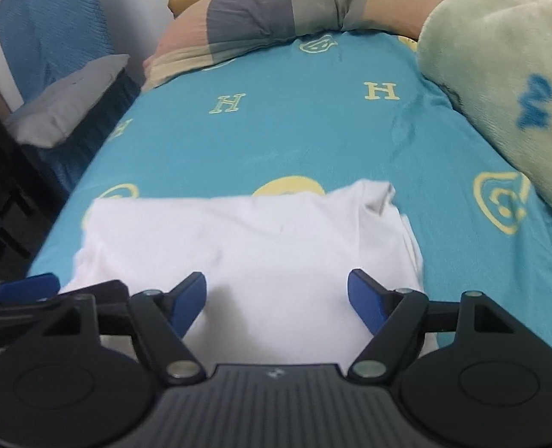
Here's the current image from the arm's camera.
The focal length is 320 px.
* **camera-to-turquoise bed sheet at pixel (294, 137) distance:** 0.314 m.
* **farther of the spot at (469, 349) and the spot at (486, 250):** The spot at (486, 250).
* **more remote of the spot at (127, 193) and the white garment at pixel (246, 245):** The spot at (127, 193).
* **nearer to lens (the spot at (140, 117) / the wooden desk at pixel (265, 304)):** Wooden desk not visible.
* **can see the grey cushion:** True.
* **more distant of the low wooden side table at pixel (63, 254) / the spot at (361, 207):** Not in the image.
